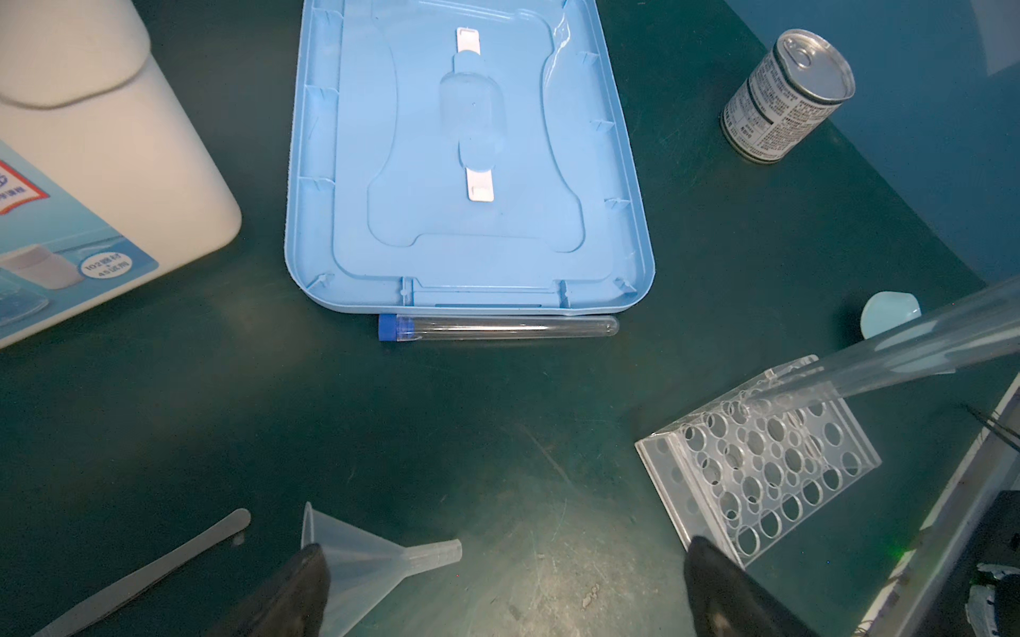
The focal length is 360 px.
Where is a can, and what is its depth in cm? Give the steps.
Pixel: (798, 85)
Edge pixels: (757, 67), (812, 129)
Apparent span = √((812 - 757)² + (129 - 67)²) = 83 px
Actual span ≈ 6.9 cm
Distance = focal length × actual span / apparent span = 360 × 6.9 / 83 = 29.9 cm
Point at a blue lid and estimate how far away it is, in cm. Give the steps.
Pixel: (465, 197)
Edge pixels: (290, 157), (631, 157)
Apparent span = 631 - 290 = 341 px
Actual span ≈ 25.1 cm
Distance = focal length × actual span / apparent span = 360 × 25.1 / 341 = 26.5 cm
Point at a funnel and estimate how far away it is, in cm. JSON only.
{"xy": [370, 565], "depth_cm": 18.3}
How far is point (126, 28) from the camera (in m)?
0.119
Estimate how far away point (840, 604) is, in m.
0.233
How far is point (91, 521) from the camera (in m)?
0.169
